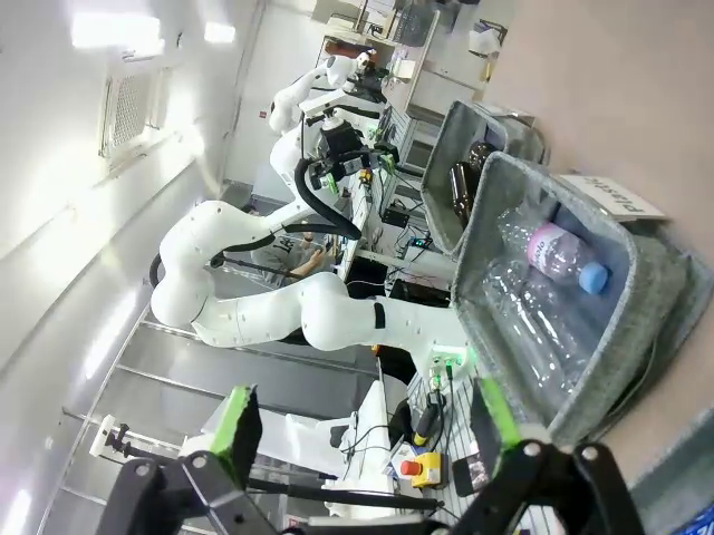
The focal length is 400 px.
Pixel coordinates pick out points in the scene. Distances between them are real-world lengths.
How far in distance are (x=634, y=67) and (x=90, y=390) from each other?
3685 millimetres

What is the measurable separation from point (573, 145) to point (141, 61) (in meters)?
2.92

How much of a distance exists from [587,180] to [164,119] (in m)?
3.39

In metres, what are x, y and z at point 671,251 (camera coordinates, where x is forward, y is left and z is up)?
(0.272, -0.270, 0.021)

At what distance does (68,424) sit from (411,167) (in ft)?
10.19

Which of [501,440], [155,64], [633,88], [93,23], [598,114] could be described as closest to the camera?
[501,440]

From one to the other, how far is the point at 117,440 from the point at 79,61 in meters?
2.22

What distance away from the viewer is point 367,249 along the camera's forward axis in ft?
8.29

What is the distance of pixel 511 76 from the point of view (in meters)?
0.68

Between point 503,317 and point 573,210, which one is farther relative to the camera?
point 503,317

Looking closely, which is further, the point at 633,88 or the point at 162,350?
the point at 162,350

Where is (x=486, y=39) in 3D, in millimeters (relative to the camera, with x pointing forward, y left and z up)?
(2351, -899, 1632)

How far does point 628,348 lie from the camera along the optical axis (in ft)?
0.82

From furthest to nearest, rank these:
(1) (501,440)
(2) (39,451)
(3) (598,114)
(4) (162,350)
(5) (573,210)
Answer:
(4) (162,350) > (2) (39,451) > (3) (598,114) > (5) (573,210) > (1) (501,440)

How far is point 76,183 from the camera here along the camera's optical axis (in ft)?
6.72

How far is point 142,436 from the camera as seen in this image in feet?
9.15

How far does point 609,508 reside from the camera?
6.9 cm

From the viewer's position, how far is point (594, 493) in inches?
2.97

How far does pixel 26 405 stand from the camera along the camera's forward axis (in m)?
1.92

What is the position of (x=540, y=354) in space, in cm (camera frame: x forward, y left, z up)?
(42.1, -20.9, -9.0)

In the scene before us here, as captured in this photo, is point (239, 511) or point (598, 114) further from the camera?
point (598, 114)

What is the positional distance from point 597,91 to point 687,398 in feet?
1.29

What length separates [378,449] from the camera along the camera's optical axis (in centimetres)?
100.6
